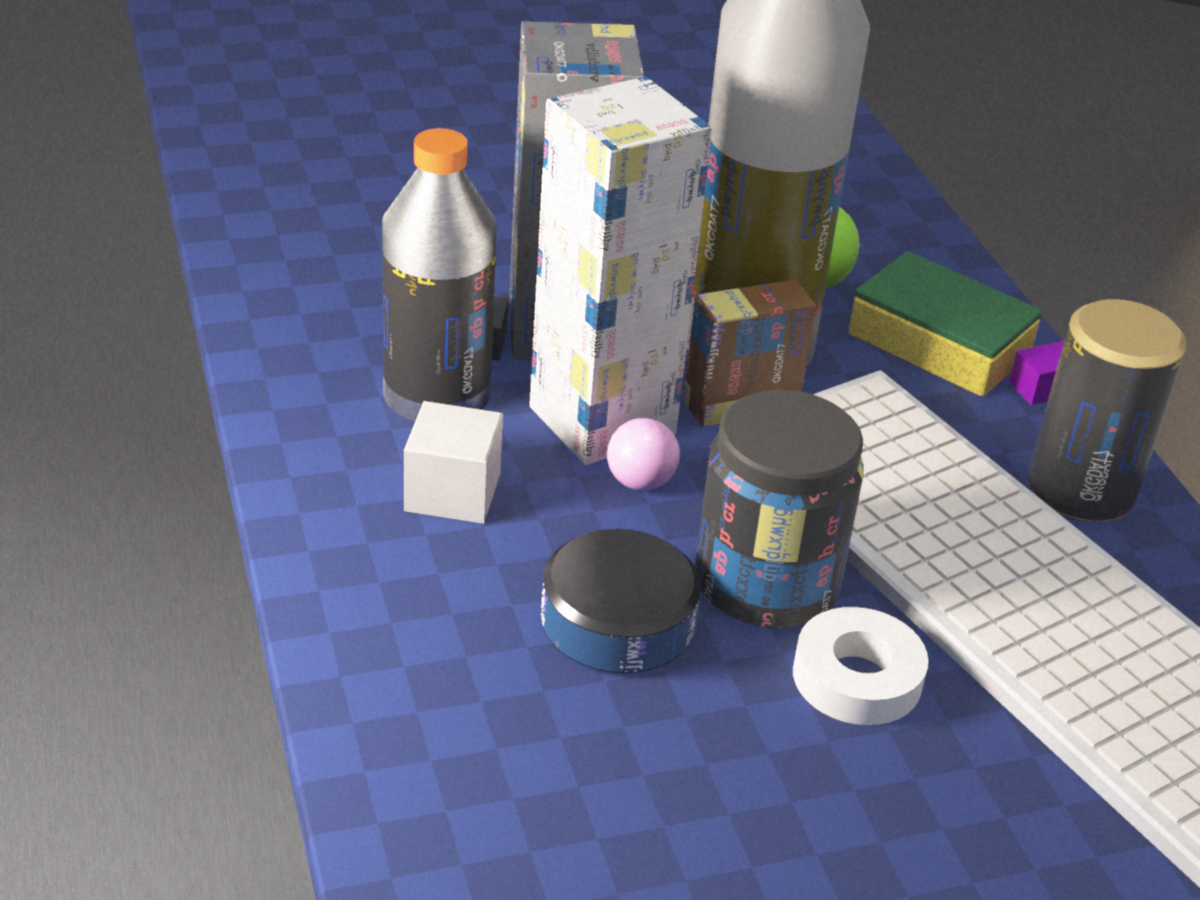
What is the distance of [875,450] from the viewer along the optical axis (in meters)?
1.108

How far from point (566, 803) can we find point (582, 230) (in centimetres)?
32.3

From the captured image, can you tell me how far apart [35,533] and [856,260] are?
3.923ft

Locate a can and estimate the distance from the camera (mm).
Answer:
(620, 600), 961 mm

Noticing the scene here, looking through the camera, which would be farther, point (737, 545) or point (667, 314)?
point (667, 314)

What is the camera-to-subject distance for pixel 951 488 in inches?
42.75

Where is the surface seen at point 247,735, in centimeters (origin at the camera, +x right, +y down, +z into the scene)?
(-36.8, 29.8, 190.2)

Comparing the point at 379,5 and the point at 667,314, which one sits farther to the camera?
the point at 379,5

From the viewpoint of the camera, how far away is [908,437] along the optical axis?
1120 mm

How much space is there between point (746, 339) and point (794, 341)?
3.5 centimetres

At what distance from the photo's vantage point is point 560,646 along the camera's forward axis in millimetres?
969

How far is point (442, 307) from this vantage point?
107.2 cm

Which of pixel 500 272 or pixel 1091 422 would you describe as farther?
pixel 500 272

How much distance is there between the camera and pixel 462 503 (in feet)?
3.436

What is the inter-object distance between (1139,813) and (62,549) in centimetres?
150.0

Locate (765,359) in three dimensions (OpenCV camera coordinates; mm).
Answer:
(102, -56, 1126)

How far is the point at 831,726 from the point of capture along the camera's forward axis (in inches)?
37.32

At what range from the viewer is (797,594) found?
3.222 feet

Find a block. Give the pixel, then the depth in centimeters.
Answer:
[452, 462], 103.0 centimeters
